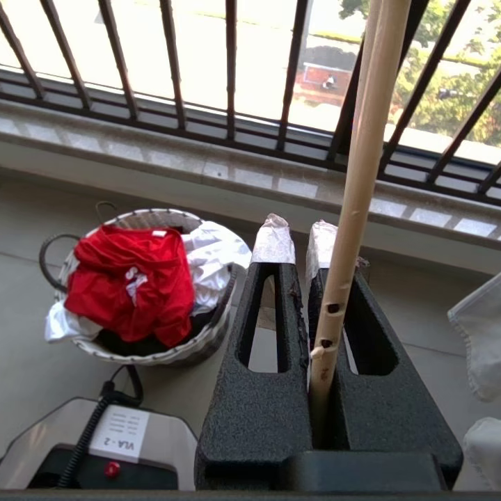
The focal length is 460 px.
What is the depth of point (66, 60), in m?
1.035
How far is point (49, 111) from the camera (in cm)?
122.1
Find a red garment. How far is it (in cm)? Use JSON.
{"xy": [131, 258], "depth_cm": 92.1}
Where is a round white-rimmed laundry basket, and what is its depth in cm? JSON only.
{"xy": [193, 352], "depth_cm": 99.1}
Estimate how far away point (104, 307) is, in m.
0.931
